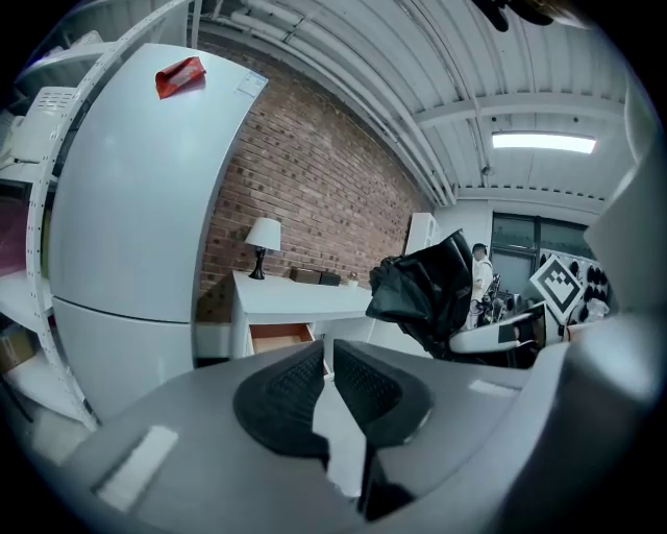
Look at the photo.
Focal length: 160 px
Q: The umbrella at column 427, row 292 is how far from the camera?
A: Maybe 15.5 centimetres.
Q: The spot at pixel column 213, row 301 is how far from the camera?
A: Maybe 87.9 centimetres.
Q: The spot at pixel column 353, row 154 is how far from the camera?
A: Maybe 136.1 centimetres.
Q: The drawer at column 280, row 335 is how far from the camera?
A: Maybe 72.6 centimetres.
